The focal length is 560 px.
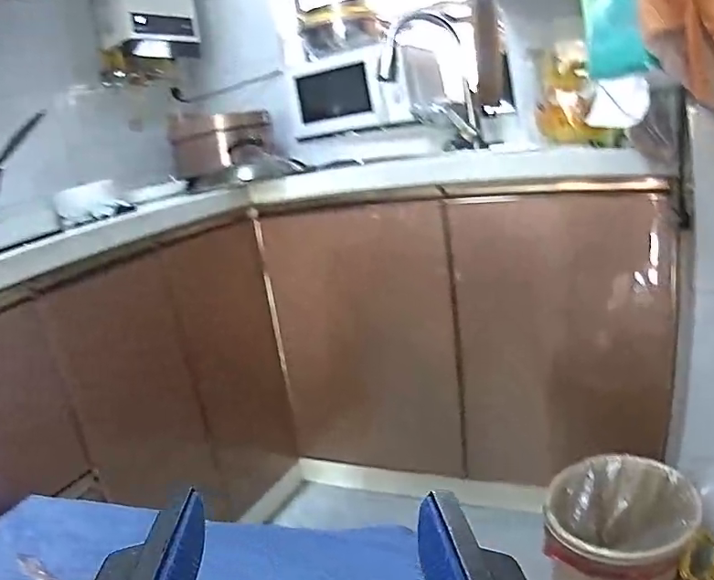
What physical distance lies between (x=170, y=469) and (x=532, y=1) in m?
1.484

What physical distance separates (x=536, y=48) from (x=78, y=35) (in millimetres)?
1314

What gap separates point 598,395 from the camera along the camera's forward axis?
3.506 feet

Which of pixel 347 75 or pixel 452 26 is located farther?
pixel 347 75

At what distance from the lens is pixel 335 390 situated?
132.7cm

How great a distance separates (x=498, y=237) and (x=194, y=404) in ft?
2.254

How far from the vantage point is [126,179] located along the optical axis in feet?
5.311

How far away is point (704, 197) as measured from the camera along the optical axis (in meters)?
0.726

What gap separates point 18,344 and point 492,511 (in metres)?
1.064

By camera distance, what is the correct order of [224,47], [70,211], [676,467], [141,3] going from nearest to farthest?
[676,467] < [70,211] < [141,3] < [224,47]

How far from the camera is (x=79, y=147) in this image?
146.3cm

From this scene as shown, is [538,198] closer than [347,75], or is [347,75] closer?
[538,198]

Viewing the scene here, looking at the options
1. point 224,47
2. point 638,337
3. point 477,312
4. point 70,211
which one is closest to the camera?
point 638,337

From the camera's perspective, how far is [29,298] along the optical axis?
29.69 inches

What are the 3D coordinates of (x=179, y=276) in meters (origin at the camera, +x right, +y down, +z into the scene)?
(-0.345, -0.031, 1.066)

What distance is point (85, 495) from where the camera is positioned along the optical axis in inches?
32.32

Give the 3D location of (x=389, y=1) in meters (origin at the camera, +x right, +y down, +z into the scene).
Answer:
(0.119, -0.928, 1.638)

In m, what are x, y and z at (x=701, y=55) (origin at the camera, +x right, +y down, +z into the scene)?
(0.466, -0.329, 0.611)

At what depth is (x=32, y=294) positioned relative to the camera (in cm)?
75.8

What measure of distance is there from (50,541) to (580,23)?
163.2 cm

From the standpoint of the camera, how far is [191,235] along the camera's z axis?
1.095 meters

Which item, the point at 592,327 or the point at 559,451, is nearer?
the point at 592,327

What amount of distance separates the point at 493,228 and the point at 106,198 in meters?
0.927
